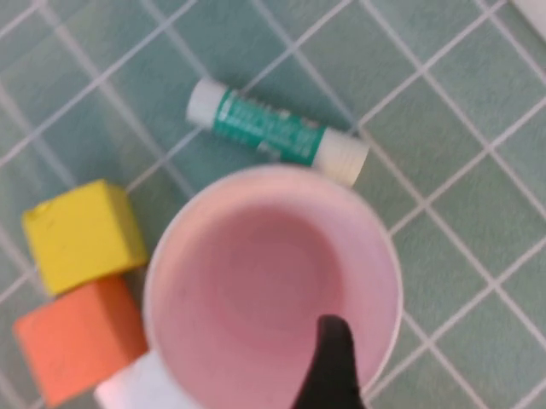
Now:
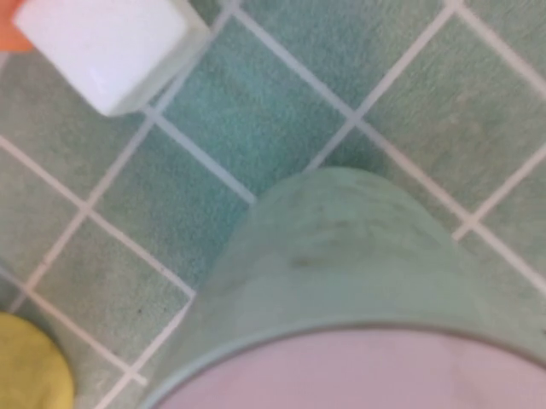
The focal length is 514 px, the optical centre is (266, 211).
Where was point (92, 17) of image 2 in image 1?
[149, 365]
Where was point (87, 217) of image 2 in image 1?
out of view
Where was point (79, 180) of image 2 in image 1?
out of view
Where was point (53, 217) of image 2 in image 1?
out of view
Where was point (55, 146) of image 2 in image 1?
out of view
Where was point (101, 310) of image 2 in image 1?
out of view
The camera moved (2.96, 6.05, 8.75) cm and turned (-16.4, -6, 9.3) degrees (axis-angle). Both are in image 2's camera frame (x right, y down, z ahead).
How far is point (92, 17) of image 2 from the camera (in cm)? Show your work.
Same point in image 1: (149, 365)
Lens distortion: small
Corrected for the turn = (149, 365) rotated by (16.4, 6, -9.3) degrees = (222, 224)
Shift in y = 224 - 17 = 207 px
Pixels from centre = 224 - 211 = 13 px
Depth = (focal length * move down - pixels from centre * move ahead) / shift = (514 * 6.05 - 13 * 8.75) / 207 = (3109.7 - 113.75) / 207 = 2995.95 / 207 = 14.5 cm
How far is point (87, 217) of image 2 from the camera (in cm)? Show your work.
Same point in image 1: out of view, so can't triangulate
Depth by eye ~ 19.7 cm
